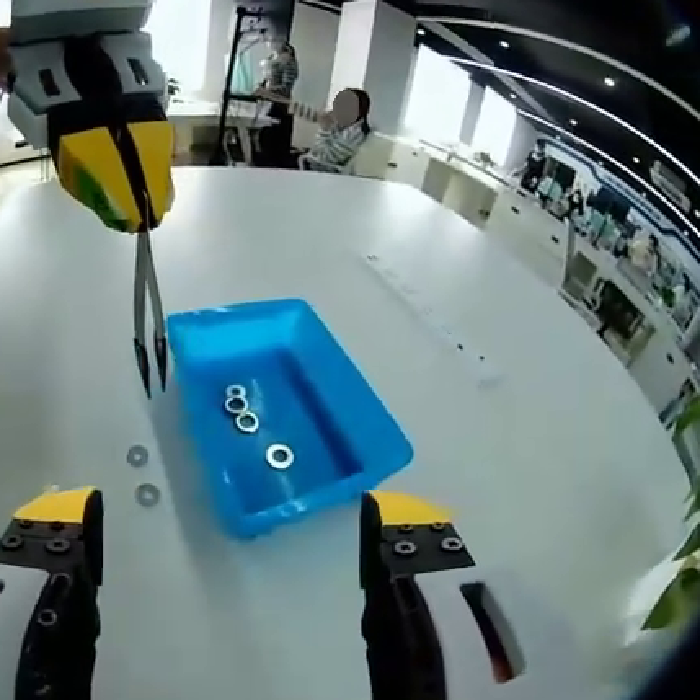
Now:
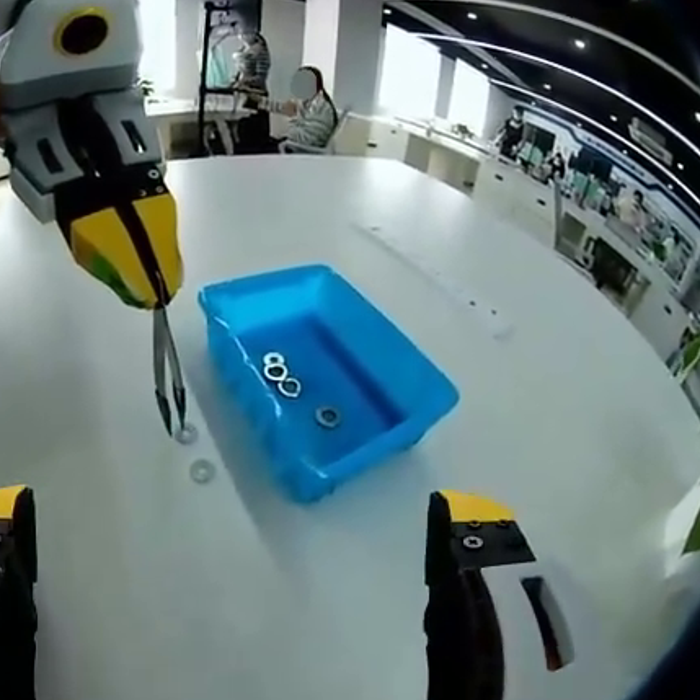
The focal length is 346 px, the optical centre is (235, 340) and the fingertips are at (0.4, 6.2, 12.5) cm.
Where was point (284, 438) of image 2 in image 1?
[230, 474]
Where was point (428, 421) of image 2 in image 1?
[380, 475]
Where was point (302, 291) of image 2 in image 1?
[276, 324]
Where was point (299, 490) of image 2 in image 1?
[239, 528]
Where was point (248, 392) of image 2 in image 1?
[203, 423]
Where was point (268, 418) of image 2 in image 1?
[218, 452]
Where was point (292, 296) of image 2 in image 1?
[265, 329]
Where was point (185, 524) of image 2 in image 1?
[125, 544]
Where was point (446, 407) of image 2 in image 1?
[399, 463]
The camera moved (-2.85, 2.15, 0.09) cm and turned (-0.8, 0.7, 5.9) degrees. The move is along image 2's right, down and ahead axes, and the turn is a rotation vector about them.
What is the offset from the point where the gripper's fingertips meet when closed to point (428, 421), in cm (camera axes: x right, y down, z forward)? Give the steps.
In image 1: (380, 475)
Lens distortion: too large to triangulate
Depth by eye ≈ 17.5 cm
Right of the camera ≈ 11.2 cm
Down from the camera ≈ 4.7 cm
From the fingertips = (right, down, depth) - fingertips = (11.2, 4.7, 17.5) - (0.4, 6.2, 12.5) = (10.8, -1.5, 5.0) cm
Between the fingers? no
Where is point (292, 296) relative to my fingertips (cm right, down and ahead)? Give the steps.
In image 1: (265, 329)
Lens distortion: small
Corrected for the turn = (265, 329) rotated by (0.8, -0.7, -5.9) degrees = (259, 321)
Disparity in x = 259 - 292 = -33 px
Pixels from centre = 259 - 235 = 24 px
Depth = (focal length · move right - pixels from centre · move ahead) / disparity = (346 · (-2.85) - 24 · 0.09) / (-33) = (-986.1 - 2.16) / (-33) = -988.26 / (-33) = 29.9 cm
Right of the camera = (x - centre x) · depth / focal length = (292 - 235) · 29.9 / 346 = 4.9 cm
Down from the camera = (y - centre y) · depth / focal length = (296 - 340) · 29.9 / 346 = -3.8 cm
From the fingertips = (right, down, depth) - fingertips = (4.9, -3.8, 29.9) - (0.4, 6.2, 12.5) = (4.5, -10.0, 17.4) cm
Between the fingers? no
